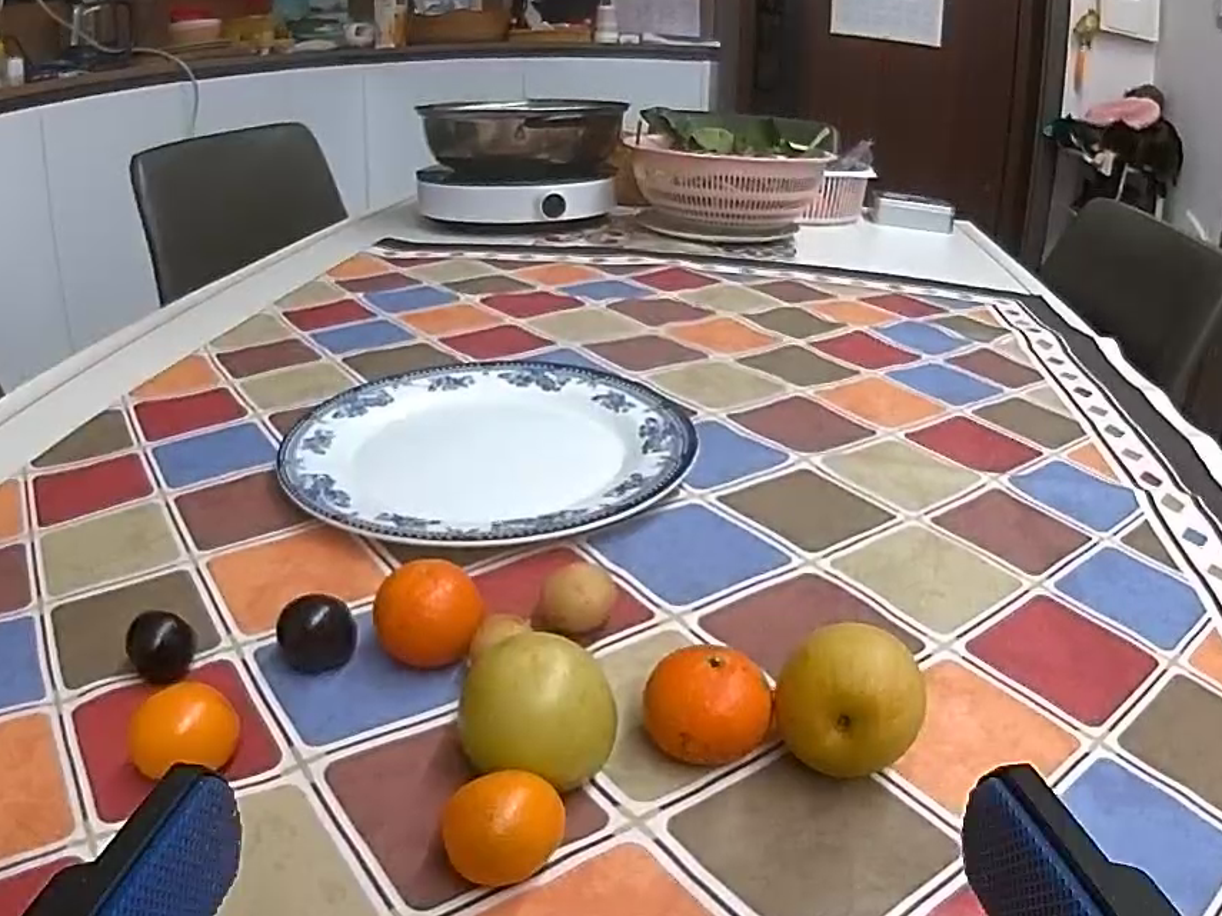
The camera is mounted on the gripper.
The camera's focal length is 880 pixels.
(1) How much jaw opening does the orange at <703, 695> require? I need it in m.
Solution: 0.039 metres
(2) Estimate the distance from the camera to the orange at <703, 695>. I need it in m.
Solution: 0.260 metres
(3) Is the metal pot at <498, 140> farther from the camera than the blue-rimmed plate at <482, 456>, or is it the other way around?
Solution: the metal pot
